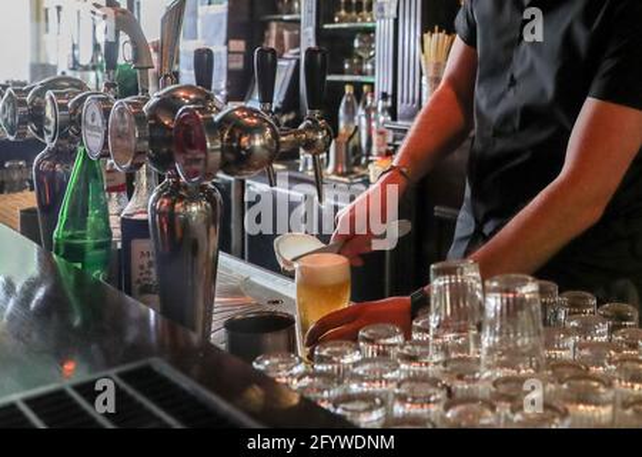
Which is closer to where the photo was taken from, the green glass bottle located at <84, 220> or the drinking glass located at <512, 327>? Answer in a sentence.
Answer: Of the green glass bottle located at <84, 220> and the drinking glass located at <512, 327>, nearest the camera position is the drinking glass.
How far is the bottle on shelf located at <140, 243> from me, looking through this camera? Answer in a sentence.
Answer: The distance between the lens and the bottle on shelf located at <140, 243> is 2.13 m.
Of the two, the chrome beer tap tower located at <236, 159> and the beer glass on counter located at <321, 287>, which is closest to the camera? Answer in a sentence.
Answer: Between the chrome beer tap tower located at <236, 159> and the beer glass on counter located at <321, 287>, the one more in the foreground is the chrome beer tap tower.
